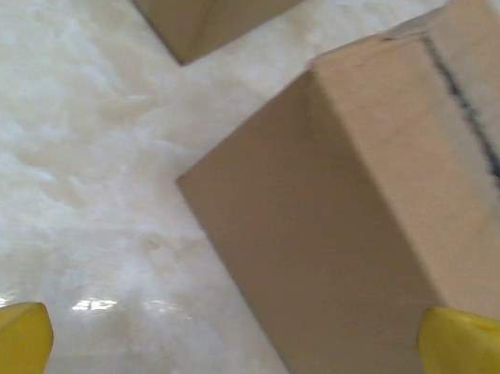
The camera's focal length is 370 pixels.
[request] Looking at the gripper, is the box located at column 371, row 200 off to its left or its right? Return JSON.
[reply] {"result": "right"}
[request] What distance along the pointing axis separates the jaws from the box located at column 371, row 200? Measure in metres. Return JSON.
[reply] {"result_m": 0.052}
